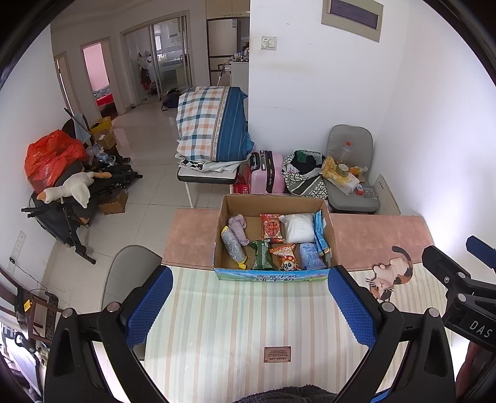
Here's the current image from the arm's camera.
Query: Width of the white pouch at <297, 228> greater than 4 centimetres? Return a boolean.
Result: True
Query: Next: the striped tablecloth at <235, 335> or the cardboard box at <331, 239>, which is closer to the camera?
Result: striped tablecloth
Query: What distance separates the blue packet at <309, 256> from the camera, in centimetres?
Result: 53
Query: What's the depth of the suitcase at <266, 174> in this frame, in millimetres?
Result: 1160
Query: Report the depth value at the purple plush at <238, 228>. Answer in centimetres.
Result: 59
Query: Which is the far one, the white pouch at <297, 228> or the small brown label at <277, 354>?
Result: white pouch
